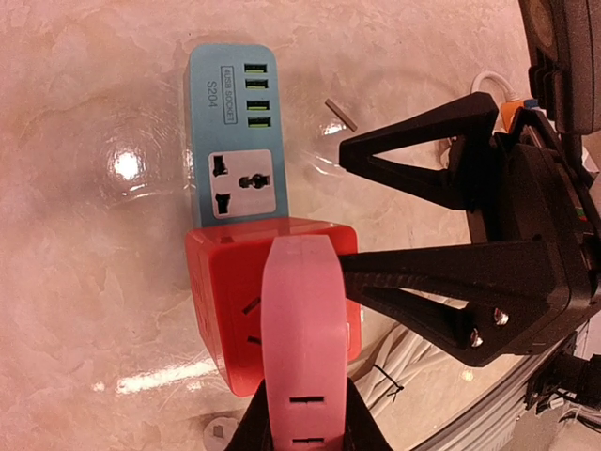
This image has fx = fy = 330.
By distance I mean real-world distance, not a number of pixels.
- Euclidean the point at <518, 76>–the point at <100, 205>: 46.2 cm.
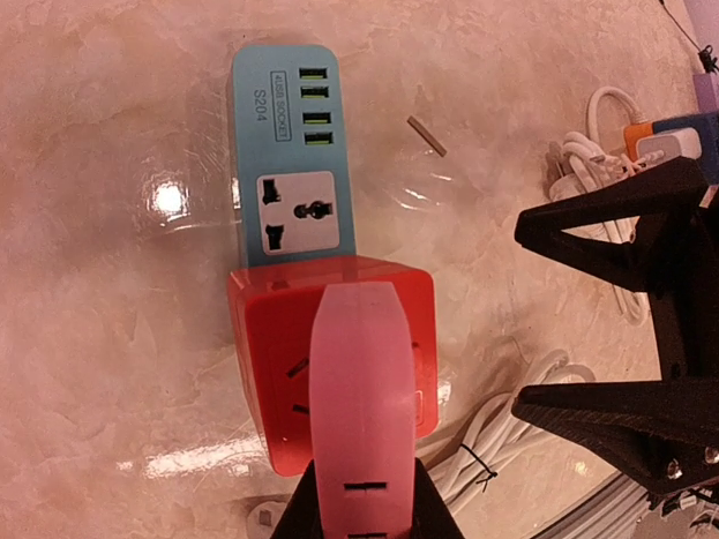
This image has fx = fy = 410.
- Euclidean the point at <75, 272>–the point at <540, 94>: 31.4 cm.
